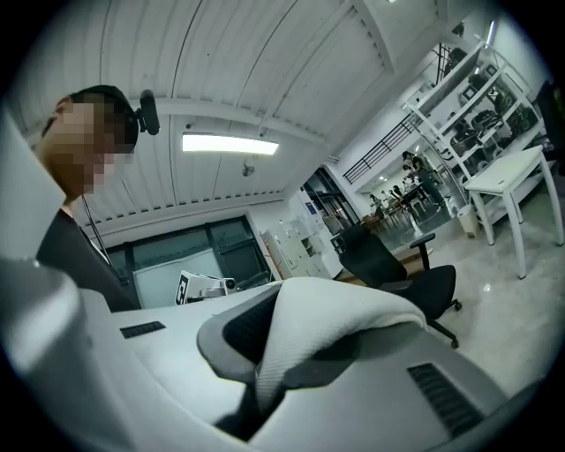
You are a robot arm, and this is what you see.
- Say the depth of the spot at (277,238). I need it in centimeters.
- about 235.7 cm
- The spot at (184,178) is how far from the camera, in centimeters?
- about 160.8 cm
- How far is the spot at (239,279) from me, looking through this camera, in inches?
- about 93.6 in
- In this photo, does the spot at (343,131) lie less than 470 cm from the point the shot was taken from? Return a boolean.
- true
